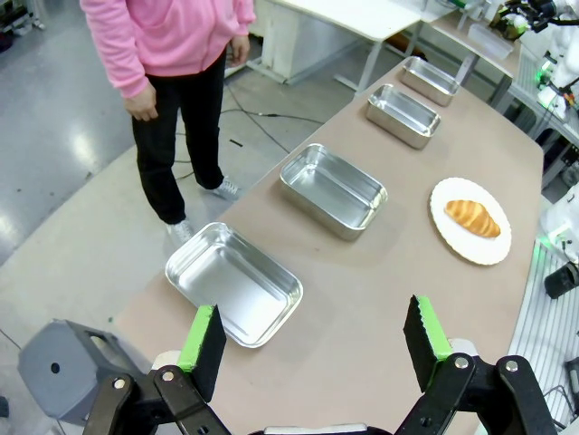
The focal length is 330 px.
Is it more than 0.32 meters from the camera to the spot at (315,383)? Yes.
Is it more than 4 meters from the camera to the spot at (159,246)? No.
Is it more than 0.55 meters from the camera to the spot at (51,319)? Yes.
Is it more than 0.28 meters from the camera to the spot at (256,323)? Yes.
